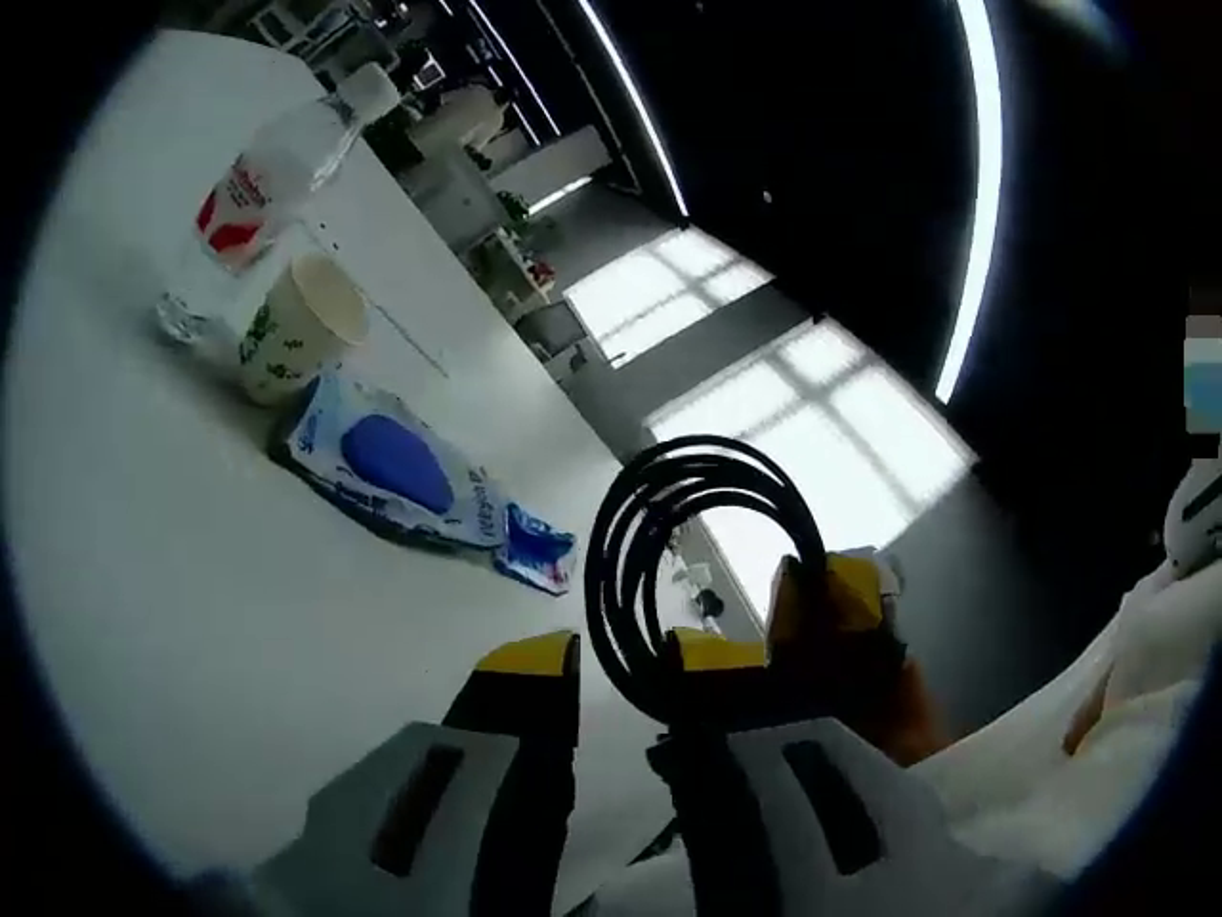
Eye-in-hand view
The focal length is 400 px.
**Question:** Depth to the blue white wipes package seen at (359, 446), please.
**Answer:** 0.238 m

